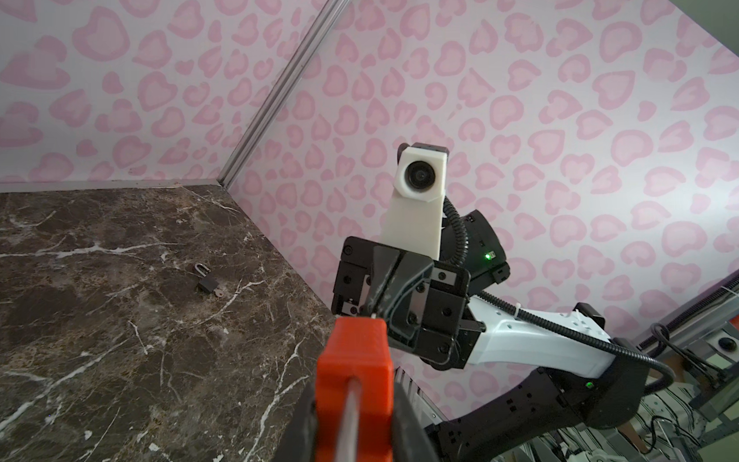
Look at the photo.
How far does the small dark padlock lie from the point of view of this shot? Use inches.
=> Roughly 21.2 in.
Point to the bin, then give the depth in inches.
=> I'd need a view that shows the bin, and this one doesn't.
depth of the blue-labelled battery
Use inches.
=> No blue-labelled battery in view, so I can't say.
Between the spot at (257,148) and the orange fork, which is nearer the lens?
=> This image doesn't seem to have an orange fork in it.
